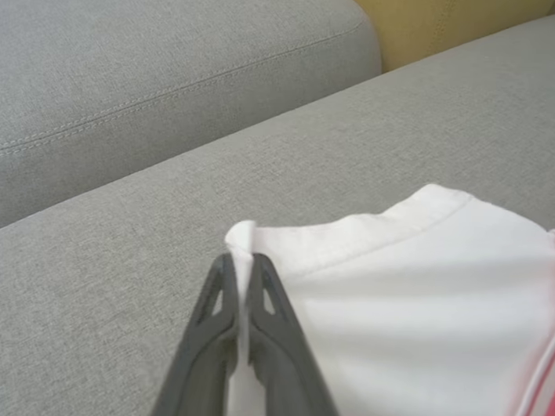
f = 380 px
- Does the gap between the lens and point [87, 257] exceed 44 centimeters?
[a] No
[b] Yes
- [a] No
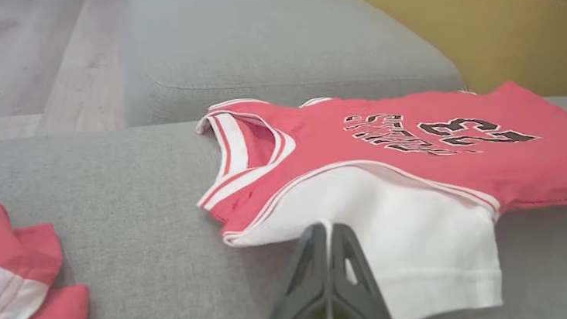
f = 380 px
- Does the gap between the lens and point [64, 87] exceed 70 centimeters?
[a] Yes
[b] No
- [a] Yes
